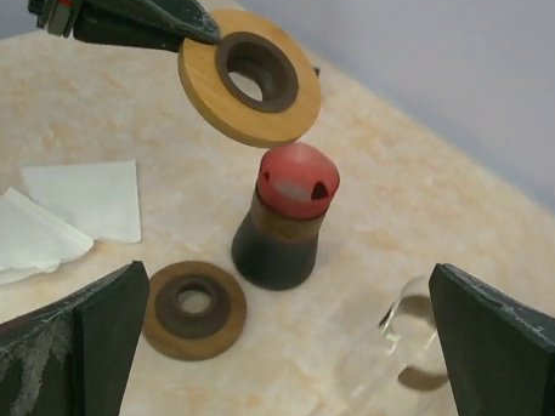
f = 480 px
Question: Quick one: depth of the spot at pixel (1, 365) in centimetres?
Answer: 7.7 cm

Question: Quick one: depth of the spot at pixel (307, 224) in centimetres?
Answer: 42.2 cm

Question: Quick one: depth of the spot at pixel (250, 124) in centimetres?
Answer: 29.2 cm

